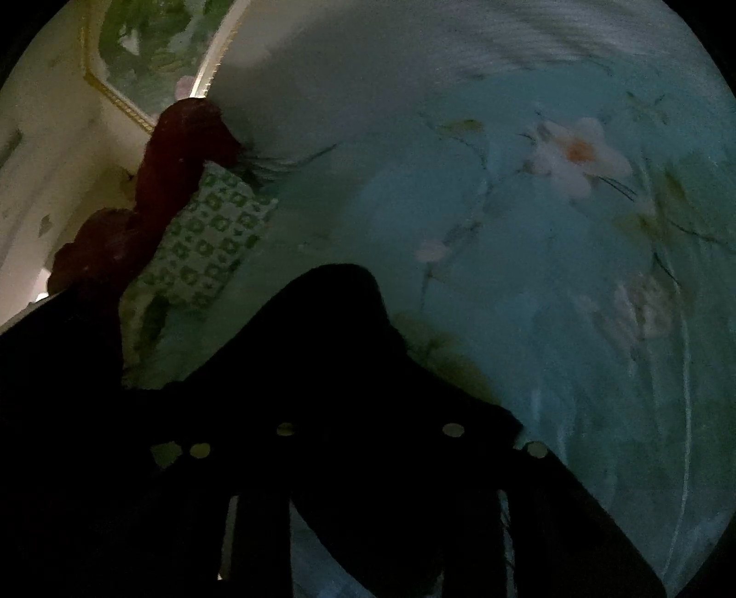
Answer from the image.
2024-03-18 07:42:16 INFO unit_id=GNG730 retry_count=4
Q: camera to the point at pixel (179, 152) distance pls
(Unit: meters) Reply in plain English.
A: The distance from the camera to the point at pixel (179, 152) comes out to 0.468 m.
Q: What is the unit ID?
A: The unit ID is GNG730.
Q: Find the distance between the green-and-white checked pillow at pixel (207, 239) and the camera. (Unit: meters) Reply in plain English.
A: Relative to the camera, the green-and-white checked pillow at pixel (207, 239) sits at a depth of 0.558 m.
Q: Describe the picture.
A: A dim, tilted view shows a dark gripper in front of a blue floral fabric surface, with a green-and-white patterned item, dark red rounded shapes and a gold-framed picture at the upper left.
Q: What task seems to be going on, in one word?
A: Unclear
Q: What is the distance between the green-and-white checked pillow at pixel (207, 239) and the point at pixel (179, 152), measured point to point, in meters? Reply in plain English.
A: The direct distance between the green-and-white checked pillow at pixel (207, 239) and the point at pixel (179, 152) works out to 0.225 m.
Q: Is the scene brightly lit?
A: No, it's quite dark.
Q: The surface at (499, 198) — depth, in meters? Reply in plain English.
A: The estimated depth of the surface at (499, 198) from the camera is 0.217 m.
